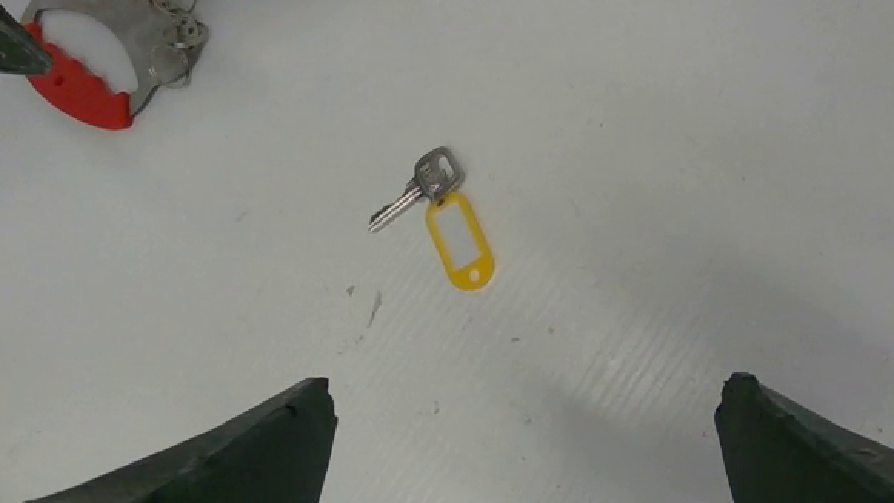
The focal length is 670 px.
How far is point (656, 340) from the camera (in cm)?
27.4
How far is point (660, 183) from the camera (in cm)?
28.2
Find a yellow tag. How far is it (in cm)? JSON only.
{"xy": [450, 216], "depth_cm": 30.7}
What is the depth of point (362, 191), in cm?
32.3
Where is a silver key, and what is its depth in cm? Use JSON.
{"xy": [440, 176], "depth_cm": 30.6}
